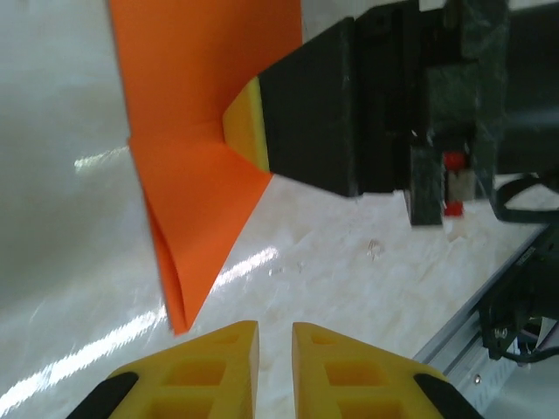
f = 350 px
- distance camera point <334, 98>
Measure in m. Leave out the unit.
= 0.112
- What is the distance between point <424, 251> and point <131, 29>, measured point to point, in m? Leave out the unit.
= 0.238
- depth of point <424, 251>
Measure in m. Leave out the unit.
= 0.263
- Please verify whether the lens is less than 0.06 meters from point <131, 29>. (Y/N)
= N
